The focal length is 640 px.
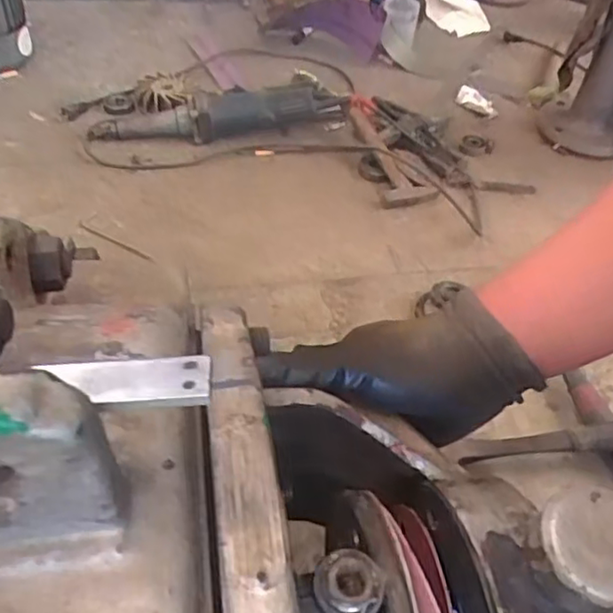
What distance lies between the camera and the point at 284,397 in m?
0.336

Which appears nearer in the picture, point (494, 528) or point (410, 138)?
point (494, 528)

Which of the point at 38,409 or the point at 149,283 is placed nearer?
the point at 38,409

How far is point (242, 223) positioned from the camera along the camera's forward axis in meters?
0.917

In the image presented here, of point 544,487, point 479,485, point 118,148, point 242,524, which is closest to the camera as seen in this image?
point 242,524

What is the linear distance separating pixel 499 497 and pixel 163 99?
93.1 cm

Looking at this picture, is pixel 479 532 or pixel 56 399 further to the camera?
pixel 479 532

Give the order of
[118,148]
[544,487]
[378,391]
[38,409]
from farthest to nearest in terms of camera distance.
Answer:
[118,148] > [544,487] > [378,391] > [38,409]

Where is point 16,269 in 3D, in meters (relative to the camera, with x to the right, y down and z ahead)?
(-0.129, -0.016, 0.284)

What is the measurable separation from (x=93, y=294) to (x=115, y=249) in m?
0.511

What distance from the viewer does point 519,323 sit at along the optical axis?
36.5 cm

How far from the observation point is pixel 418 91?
1.262m

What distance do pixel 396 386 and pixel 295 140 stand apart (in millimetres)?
798

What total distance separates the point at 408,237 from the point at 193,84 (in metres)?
0.505

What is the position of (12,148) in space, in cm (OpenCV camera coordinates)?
(-46.1, -24.8, 100.7)

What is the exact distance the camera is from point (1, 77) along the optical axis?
3.708 ft

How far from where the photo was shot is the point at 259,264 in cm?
86.6

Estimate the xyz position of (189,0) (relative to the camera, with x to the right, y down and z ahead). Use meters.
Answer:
(-0.255, -0.667, 1.398)

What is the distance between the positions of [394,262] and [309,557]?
1.420ft

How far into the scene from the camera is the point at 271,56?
1290 mm

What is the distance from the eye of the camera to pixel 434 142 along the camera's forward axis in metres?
1.089

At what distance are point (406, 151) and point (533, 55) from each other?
503 millimetres

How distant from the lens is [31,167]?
0.986 m
